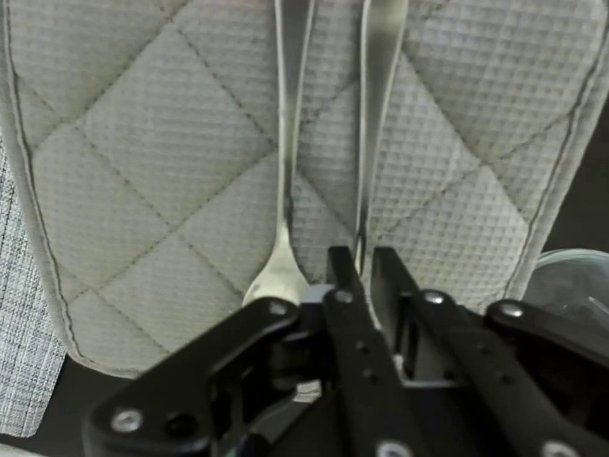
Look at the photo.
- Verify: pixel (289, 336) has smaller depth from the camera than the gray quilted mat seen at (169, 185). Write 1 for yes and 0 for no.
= 1
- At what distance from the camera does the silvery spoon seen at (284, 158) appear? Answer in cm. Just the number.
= 16.1
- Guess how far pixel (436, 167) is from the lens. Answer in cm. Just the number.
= 16.9
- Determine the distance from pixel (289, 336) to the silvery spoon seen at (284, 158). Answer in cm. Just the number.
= 6.7
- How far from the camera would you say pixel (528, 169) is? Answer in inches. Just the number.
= 6.8
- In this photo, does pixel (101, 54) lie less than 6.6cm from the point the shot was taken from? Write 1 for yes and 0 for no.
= 0
